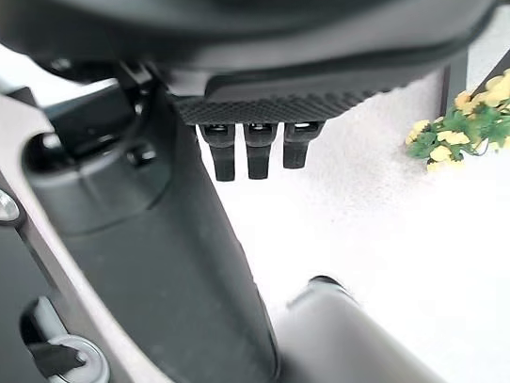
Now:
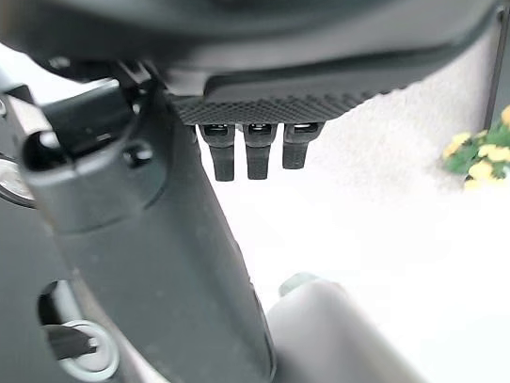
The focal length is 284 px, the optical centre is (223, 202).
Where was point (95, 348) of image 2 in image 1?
[84, 363]
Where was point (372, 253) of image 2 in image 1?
[349, 239]
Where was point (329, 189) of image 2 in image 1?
[304, 182]
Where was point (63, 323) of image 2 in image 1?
[48, 340]
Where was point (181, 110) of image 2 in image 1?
on the gripper
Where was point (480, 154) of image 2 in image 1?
[439, 139]
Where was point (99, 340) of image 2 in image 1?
[88, 354]
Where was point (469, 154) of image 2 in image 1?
[429, 139]
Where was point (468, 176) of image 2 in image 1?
[429, 159]
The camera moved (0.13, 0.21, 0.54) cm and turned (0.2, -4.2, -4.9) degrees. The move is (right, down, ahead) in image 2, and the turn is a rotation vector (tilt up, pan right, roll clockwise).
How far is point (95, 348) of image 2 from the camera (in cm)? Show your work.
Same point in image 1: (84, 363)
Lens distortion: small
Corrected for the turn = (84, 363) rotated by (-0.2, 4.2, 4.9) degrees = (96, 348)
Shift in x = 96 - 95 = 1 px, too small to triangulate
Depth by eye ≈ 57.6 cm
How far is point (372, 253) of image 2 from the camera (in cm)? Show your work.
Same point in image 1: (349, 239)
Lens distortion: small
Corrected for the turn = (349, 239) rotated by (-0.2, 4.2, 4.9) degrees = (371, 253)
Shift in x = 371 - 372 = -1 px, too small to triangulate
Depth by eye ≈ 47.8 cm
